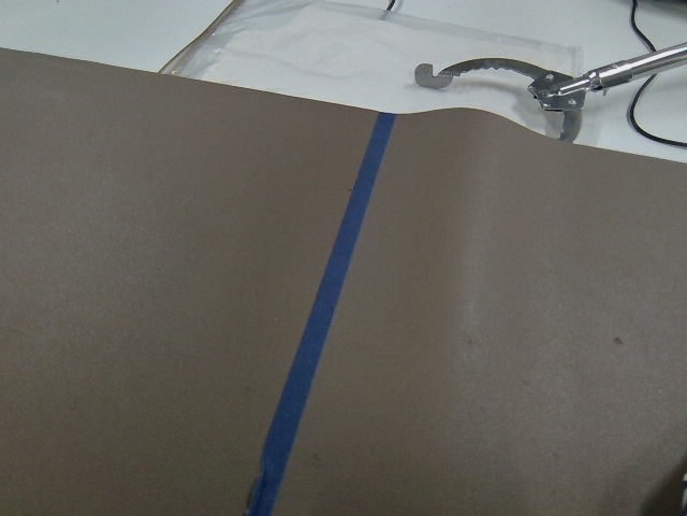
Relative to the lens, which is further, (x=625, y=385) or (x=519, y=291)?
(x=519, y=291)

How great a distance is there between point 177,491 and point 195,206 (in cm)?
13.2

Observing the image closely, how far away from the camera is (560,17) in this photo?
1.766 feet

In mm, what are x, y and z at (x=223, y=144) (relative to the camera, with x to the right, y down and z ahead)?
(-66, -64, 275)

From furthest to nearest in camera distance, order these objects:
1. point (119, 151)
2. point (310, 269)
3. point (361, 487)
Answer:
point (119, 151), point (310, 269), point (361, 487)

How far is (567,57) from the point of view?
1.623 ft

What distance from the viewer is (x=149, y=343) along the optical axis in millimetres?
207

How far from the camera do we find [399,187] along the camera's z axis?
0.255 metres

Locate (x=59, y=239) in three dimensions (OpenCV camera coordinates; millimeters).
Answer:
(-136, -10, 239)

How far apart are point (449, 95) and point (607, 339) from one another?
1.020 ft

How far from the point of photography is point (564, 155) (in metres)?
0.267

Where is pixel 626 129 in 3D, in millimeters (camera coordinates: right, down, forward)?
(248, -115, 437)

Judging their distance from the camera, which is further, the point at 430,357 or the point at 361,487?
the point at 430,357

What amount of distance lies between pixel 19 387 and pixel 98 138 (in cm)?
14.4

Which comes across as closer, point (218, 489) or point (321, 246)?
point (218, 489)

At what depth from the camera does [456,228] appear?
0.240 metres

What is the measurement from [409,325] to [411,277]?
24mm

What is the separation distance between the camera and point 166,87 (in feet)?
0.995

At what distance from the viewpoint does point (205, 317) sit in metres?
0.214

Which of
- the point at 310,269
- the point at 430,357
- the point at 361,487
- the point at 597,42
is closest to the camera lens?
the point at 361,487

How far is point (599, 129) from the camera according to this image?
0.436 metres

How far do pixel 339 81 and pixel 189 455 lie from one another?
0.372 meters

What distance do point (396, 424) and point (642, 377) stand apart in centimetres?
10.0
